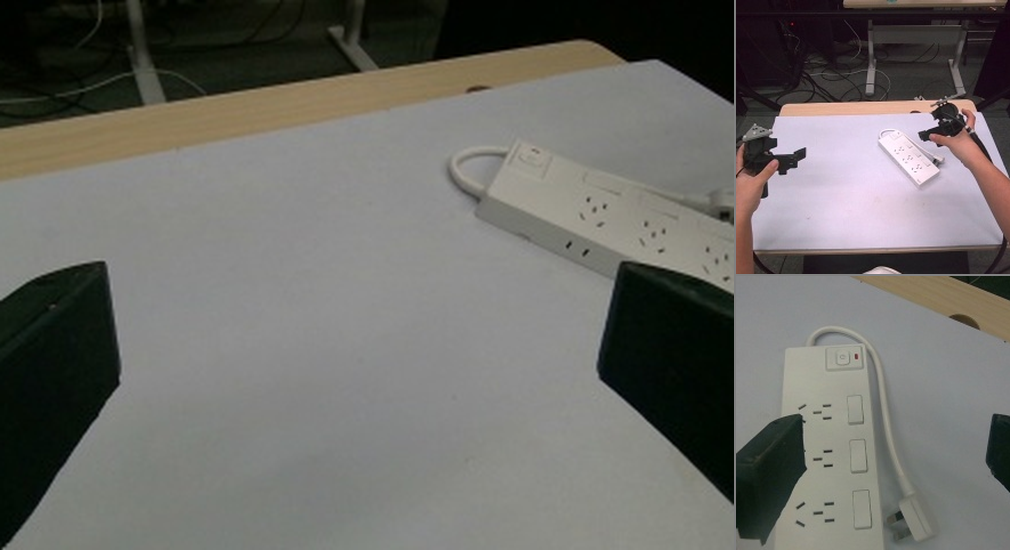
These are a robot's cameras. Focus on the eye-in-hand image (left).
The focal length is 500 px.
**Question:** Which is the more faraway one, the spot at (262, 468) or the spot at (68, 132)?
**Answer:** spot at (68, 132)

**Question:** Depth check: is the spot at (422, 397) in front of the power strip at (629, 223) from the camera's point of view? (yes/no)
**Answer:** Yes.

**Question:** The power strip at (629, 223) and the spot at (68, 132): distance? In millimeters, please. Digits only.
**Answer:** 465

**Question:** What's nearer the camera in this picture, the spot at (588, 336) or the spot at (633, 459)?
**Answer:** spot at (633, 459)

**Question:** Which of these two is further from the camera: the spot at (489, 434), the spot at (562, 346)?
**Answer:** spot at (562, 346)

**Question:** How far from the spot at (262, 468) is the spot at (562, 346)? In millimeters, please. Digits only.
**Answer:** 205

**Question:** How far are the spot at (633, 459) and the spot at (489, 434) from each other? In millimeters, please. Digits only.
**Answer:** 83

